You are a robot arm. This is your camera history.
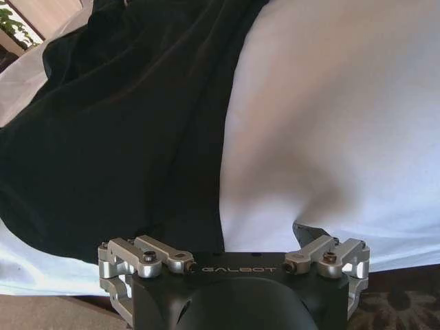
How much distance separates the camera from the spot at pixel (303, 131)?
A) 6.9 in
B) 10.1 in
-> A)
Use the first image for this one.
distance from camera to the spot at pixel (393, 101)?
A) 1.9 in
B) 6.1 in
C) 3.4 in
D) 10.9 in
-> B)
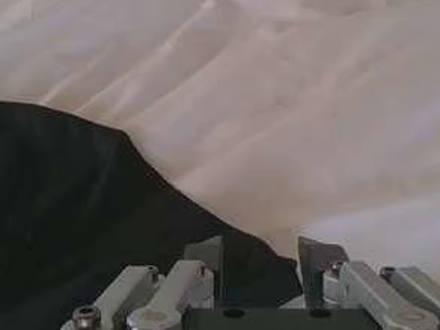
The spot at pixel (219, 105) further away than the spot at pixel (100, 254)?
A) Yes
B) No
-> A)
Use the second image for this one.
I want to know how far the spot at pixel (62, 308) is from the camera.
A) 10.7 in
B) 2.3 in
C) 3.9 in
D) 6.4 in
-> A)
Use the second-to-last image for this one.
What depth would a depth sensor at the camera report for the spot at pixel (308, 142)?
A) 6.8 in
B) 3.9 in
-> A)
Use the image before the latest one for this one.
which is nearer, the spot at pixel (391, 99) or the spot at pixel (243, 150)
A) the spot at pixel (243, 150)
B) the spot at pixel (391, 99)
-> B)
